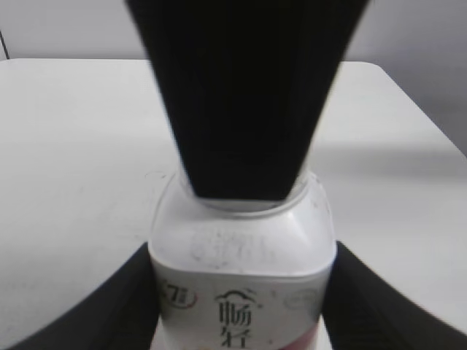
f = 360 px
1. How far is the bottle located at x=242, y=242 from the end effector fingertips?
approximately 1.0 in
